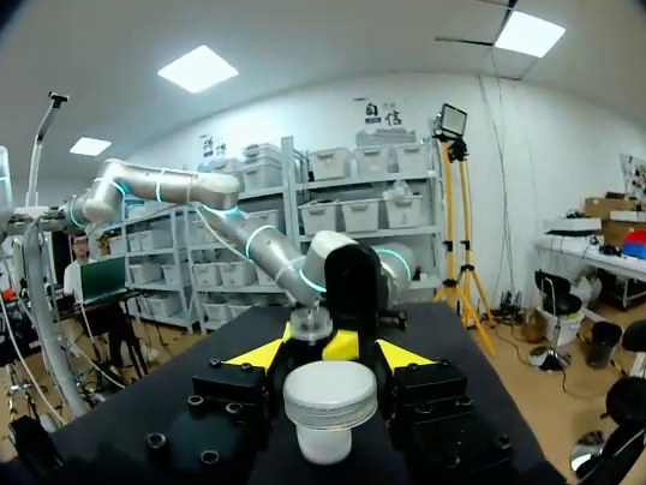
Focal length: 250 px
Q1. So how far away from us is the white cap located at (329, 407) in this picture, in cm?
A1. approximately 7.7 cm

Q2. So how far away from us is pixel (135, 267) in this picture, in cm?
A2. approximately 247.8 cm

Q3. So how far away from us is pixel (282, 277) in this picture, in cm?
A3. approximately 49.2 cm

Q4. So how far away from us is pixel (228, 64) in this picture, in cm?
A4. approximately 175.5 cm

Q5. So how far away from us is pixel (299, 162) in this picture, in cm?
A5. approximately 197.2 cm

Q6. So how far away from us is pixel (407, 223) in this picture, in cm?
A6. approximately 170.7 cm

